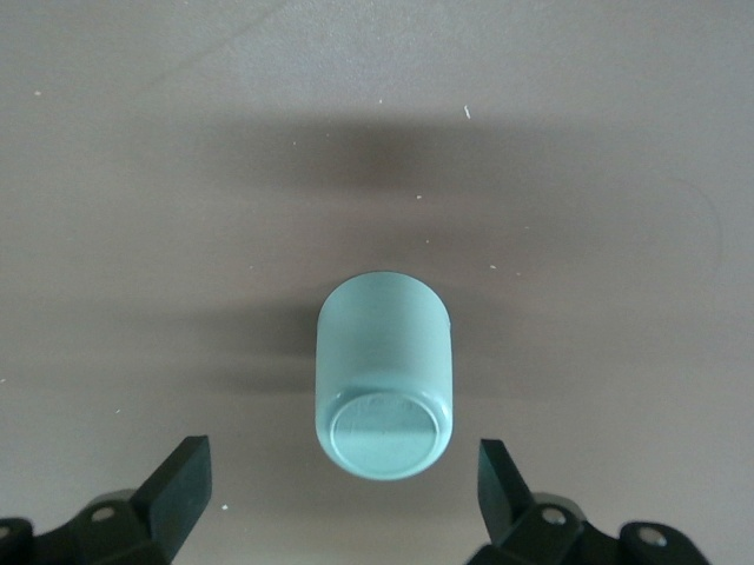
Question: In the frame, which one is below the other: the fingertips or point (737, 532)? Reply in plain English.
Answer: In the frame, point (737, 532) is below the fingertips.

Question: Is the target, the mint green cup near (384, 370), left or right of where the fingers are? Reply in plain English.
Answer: I'm going with right.

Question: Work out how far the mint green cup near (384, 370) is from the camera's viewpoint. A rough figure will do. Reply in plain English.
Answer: Its depth is about 0.18m.

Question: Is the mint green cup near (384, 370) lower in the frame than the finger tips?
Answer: No.

